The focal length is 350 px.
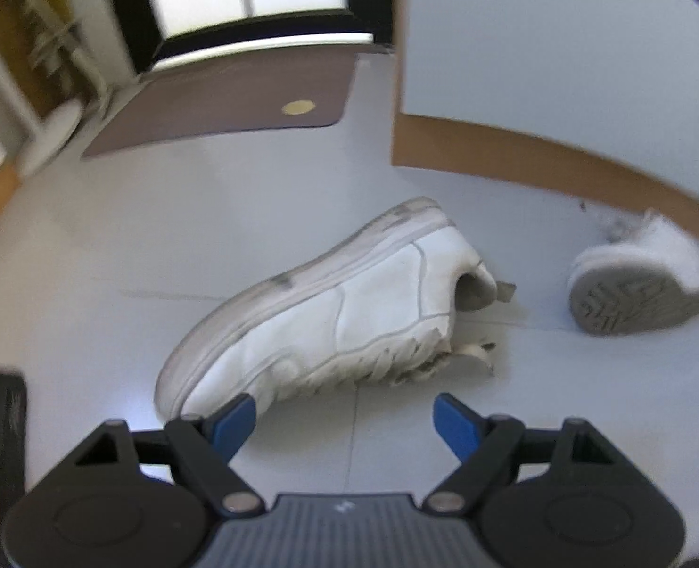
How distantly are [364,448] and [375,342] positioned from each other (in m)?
0.107

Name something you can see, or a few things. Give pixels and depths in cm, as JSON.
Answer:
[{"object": "tipped white sneaker", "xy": [327, 314], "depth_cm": 23.5}]

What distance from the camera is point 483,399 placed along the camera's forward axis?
0.289 meters

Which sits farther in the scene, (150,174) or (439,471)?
(150,174)

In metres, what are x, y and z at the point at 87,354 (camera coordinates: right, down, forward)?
(-0.314, 0.076, 0.327)

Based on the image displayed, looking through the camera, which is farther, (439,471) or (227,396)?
(439,471)

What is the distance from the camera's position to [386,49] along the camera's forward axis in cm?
71.2

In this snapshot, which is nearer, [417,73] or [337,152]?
[417,73]

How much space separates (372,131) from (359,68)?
287mm

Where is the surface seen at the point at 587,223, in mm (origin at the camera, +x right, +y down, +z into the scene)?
(333, -93, 404)

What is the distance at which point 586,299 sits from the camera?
0.279 metres

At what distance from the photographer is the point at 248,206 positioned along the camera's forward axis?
432mm

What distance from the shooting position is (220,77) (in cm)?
69.2

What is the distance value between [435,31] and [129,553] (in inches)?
16.27

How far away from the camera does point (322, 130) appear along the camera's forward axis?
52.1 cm

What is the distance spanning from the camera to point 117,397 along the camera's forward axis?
0.298 meters

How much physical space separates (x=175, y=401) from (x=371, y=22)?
0.868 meters

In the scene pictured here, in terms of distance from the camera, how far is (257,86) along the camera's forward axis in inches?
25.07
